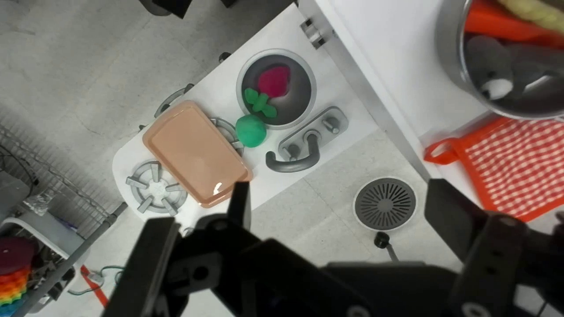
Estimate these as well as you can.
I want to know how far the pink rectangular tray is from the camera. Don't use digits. Seventy centimetres
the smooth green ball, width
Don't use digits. Seven centimetres
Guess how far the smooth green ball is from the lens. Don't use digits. Sixty-five centimetres
